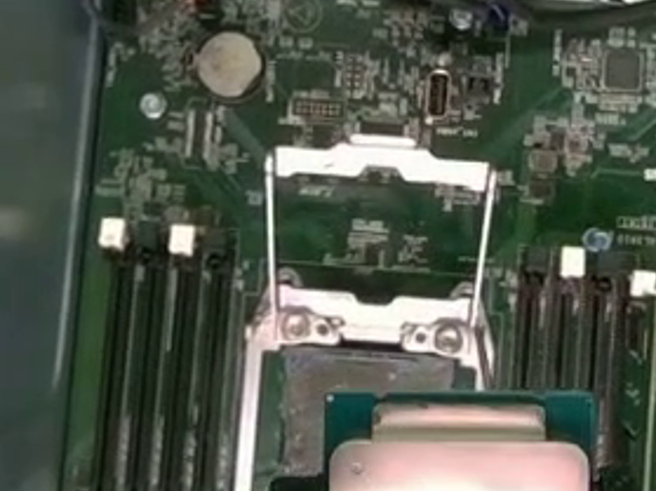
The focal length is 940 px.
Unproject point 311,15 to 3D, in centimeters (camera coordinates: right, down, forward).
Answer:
(-0.5, -7.3, 29.0)

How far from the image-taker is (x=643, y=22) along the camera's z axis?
11.09 inches

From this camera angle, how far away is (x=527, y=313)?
0.283 metres

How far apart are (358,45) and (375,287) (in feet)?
0.248

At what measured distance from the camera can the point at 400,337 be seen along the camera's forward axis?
0.937ft

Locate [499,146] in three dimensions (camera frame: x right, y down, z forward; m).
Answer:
(0.054, -0.031, 0.287)

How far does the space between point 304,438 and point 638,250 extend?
4.60 inches

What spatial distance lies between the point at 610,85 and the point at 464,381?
102mm

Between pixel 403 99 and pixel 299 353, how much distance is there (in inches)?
3.30

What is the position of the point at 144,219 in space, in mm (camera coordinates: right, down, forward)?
(-56, -9, 295)

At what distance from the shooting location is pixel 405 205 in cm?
28.9

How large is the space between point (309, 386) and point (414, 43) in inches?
4.34

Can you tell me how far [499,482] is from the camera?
14.9cm

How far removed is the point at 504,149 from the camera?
28.7 centimetres

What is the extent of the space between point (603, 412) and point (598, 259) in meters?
0.049

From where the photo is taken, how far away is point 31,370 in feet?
0.898

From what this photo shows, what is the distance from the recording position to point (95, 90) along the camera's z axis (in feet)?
0.956

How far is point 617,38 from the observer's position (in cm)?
28.2
